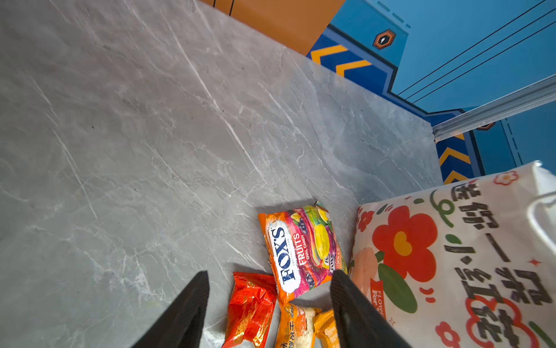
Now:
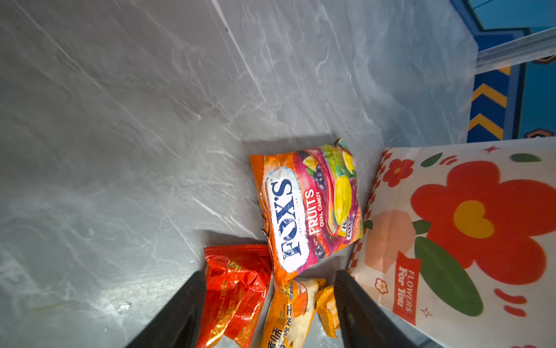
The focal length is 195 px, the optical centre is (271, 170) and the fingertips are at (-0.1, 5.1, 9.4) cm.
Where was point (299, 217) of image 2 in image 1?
[291, 252]
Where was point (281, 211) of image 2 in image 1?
[279, 248]
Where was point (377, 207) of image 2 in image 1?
[356, 248]
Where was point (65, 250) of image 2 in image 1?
[164, 269]
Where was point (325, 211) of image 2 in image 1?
[309, 248]
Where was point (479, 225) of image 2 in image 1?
[405, 247]
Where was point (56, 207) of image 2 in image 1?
[162, 245]
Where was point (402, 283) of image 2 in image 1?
[375, 303]
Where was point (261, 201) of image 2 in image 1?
[266, 242]
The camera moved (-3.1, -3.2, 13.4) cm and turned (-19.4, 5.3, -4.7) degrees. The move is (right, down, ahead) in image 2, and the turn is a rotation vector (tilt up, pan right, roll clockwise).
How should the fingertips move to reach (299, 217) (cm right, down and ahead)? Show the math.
In image 1: (291, 252)
Lens distortion: small, but non-square pixels can throw off triangulation
Estimated depth ≈ 19.5 cm
Right of the camera ≈ 2.8 cm
Down from the camera ≈ 4.4 cm
Offset = (right, down, depth) - fingertips = (2.8, 4.4, 19.5) - (-0.1, 5.1, 9.4) = (2.9, -0.7, 10.1) cm
Would the fingertips close on that exact spot? no
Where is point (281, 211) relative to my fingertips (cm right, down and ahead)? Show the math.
In image 1: (279, 248)
Lens distortion: small, but non-square pixels can throw off triangulation
Estimated depth ≈ 18.8 cm
Right of the camera ≈ 1.0 cm
Down from the camera ≈ 3.7 cm
Offset = (right, down, depth) - fingertips = (1.0, 3.7, 18.8) - (-0.1, 5.1, 9.4) = (1.1, -1.4, 9.4) cm
Would the fingertips close on that exact spot? no
